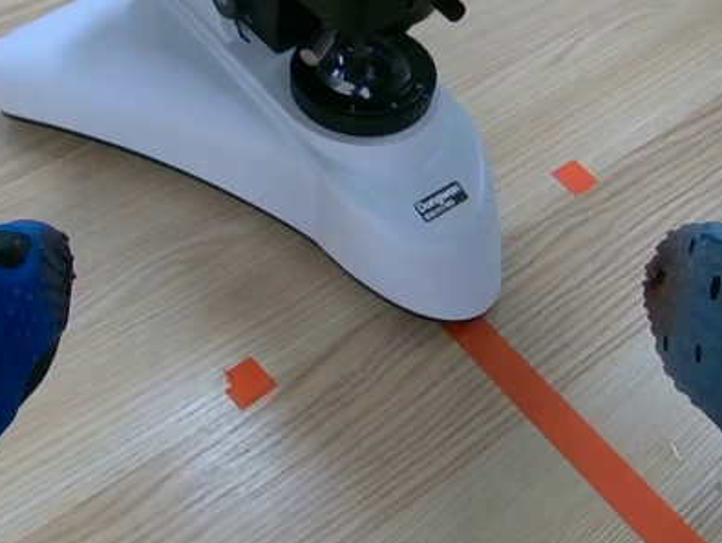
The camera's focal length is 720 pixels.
**Find the distance between the microscope located at column 315, row 46 and the camera. A rough figure will do. (Use "N/A" if it's out of view.)**
Approx. 0.30 m

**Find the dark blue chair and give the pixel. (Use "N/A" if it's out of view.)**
N/A

